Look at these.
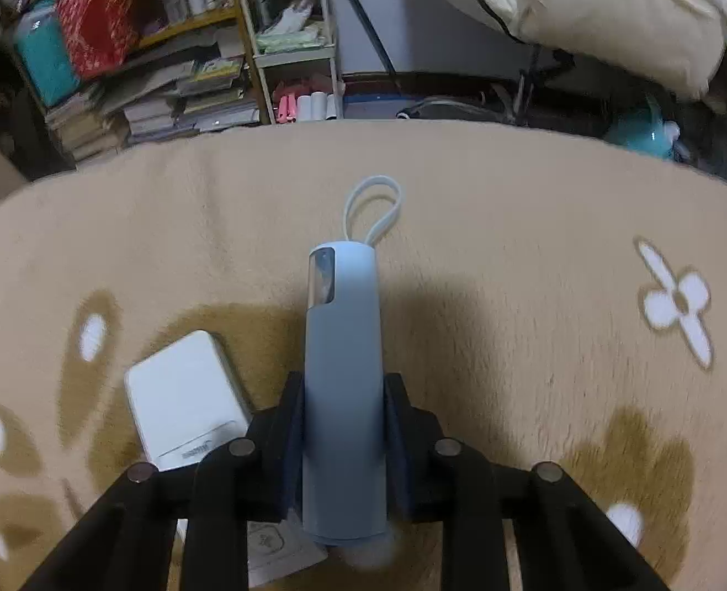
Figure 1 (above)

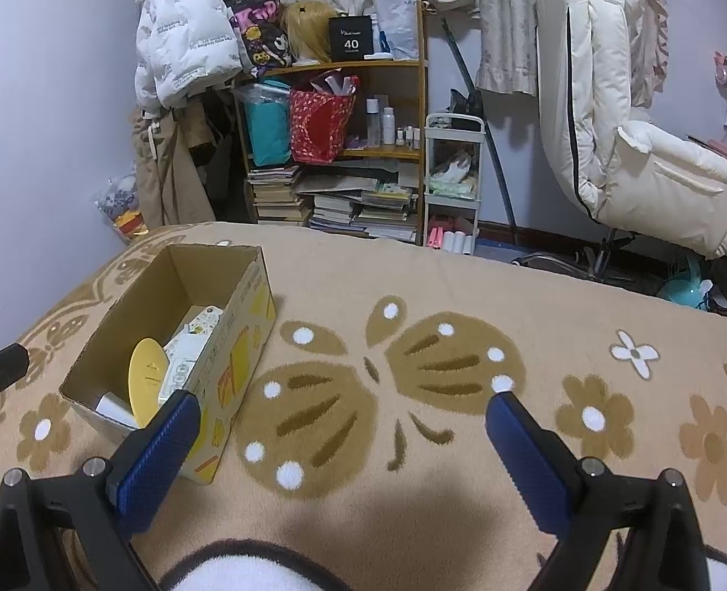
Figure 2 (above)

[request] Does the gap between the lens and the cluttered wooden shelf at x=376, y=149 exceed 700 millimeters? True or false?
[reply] True
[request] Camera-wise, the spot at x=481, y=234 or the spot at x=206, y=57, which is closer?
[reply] It looks like the spot at x=206, y=57 is nearer.
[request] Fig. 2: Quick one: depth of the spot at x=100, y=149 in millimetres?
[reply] About 1019 millimeters.
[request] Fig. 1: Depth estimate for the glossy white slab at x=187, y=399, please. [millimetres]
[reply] The depth is 123 millimeters.
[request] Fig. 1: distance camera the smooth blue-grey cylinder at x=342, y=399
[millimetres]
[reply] It's about 106 millimeters away.
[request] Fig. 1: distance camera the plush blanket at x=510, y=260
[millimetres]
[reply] I'd estimate 170 millimeters.
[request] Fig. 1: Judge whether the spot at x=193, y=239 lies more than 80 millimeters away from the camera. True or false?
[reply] True
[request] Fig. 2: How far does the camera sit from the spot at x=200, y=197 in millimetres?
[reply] I'd estimate 1220 millimeters.
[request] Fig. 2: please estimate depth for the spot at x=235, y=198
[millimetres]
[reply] Close to 1367 millimeters.
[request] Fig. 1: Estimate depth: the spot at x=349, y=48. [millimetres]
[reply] It's roughly 901 millimeters from the lens.
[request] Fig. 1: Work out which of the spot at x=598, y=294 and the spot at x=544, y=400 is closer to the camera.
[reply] Going with the spot at x=544, y=400.
